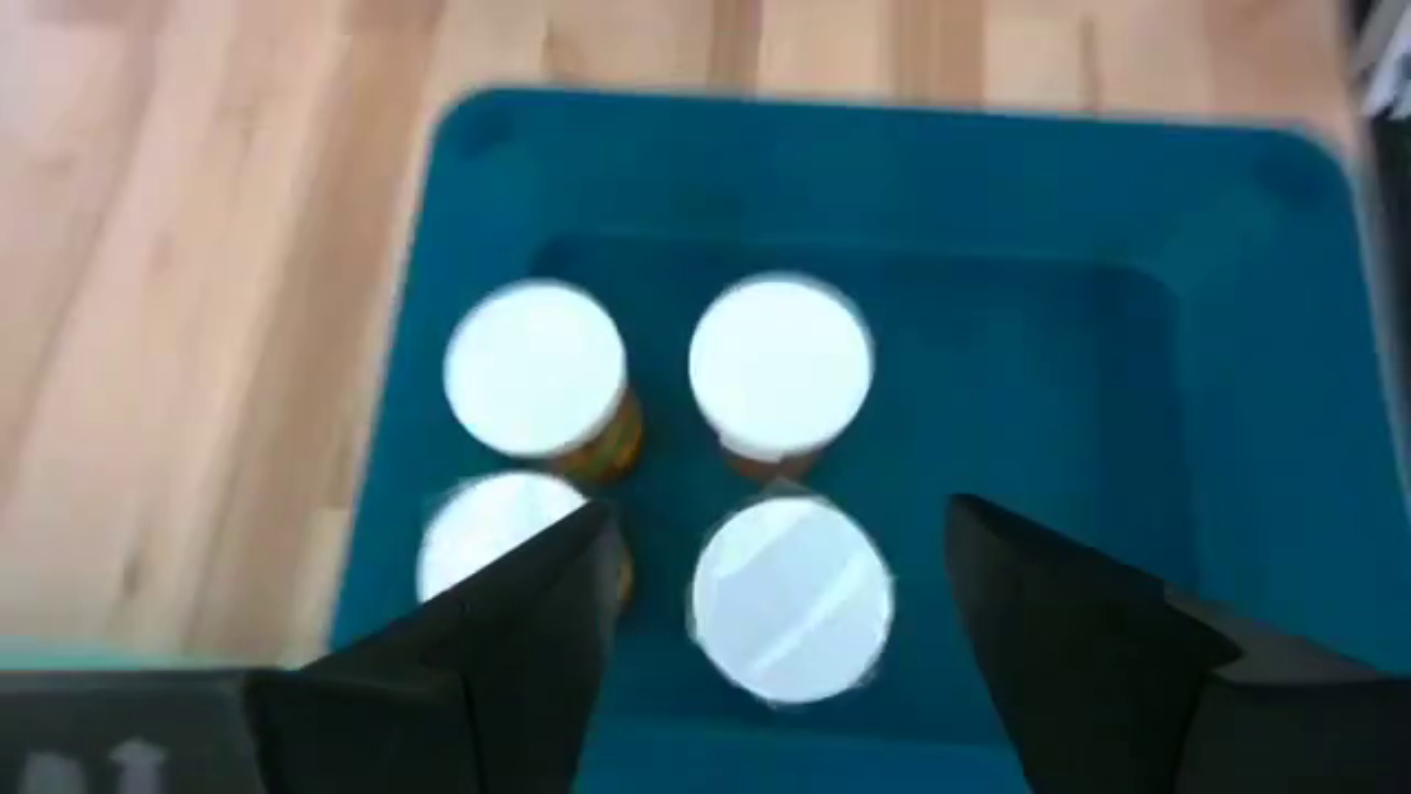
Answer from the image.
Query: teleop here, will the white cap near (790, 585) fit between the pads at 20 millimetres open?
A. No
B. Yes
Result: A
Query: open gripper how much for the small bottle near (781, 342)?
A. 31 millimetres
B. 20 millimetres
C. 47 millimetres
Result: C
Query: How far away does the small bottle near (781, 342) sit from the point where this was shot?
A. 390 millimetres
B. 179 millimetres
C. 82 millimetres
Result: B
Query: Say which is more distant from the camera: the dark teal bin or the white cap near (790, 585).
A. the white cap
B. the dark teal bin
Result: B
